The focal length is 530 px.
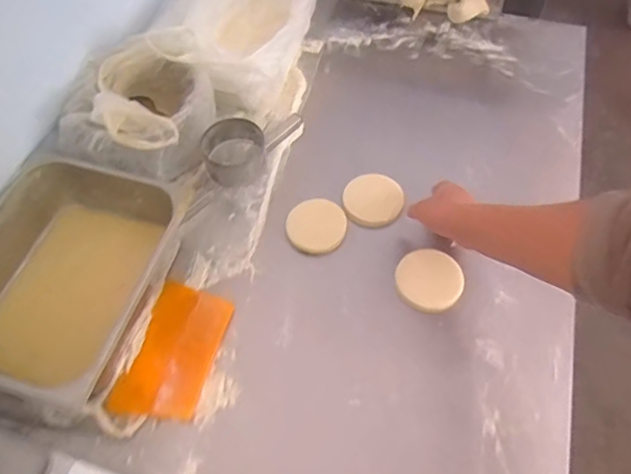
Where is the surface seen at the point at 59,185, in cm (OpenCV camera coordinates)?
(-40.0, -8.0, 82.3)

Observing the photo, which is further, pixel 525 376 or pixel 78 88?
pixel 78 88

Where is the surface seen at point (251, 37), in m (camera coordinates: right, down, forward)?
(-0.129, -0.400, 1.058)

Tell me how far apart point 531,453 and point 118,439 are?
50.8cm

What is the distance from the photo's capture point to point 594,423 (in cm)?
144.0

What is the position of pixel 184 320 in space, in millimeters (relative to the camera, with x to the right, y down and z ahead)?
(-185, 117, 742)

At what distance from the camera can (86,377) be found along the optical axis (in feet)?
2.04

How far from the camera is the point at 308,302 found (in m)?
0.76

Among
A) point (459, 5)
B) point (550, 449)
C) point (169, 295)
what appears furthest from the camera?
point (459, 5)

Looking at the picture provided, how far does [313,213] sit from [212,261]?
17.4 cm

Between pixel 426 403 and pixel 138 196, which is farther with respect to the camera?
pixel 138 196

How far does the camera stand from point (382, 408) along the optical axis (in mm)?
675

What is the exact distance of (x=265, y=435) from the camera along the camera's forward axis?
0.66 m

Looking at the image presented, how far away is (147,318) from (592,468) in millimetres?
1290

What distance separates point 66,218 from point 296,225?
0.37 m

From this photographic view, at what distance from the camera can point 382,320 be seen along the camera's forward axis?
730 millimetres

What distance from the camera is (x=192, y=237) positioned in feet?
2.69

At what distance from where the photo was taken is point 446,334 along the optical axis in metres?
0.73

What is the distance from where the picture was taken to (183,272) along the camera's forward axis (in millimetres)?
787

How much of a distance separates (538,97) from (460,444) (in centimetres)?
65.4

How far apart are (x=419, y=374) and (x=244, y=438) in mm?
240

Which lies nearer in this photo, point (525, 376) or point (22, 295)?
point (525, 376)

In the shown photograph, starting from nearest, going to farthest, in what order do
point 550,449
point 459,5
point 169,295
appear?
point 550,449, point 169,295, point 459,5
